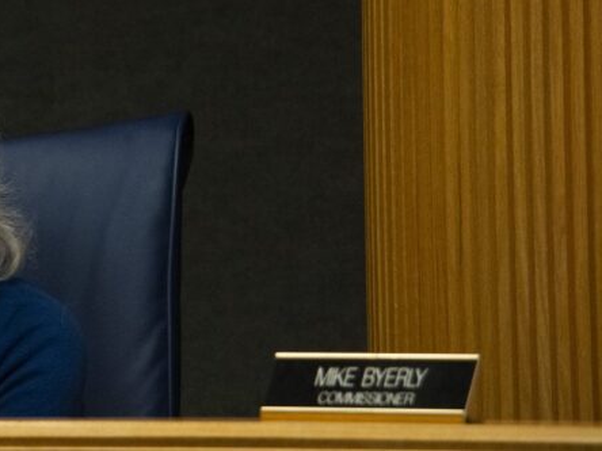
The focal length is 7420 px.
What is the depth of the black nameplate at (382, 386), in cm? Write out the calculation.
Edge pixels: (266, 385), (474, 388)
Physical size ≈ 17.8 cm
Apparent size = √((474 − 266)² + (388 − 385)²) = 208 px
Distance = focal length × physical size / apparent size = 7420 × 17.8 / 208 = 635.0 cm
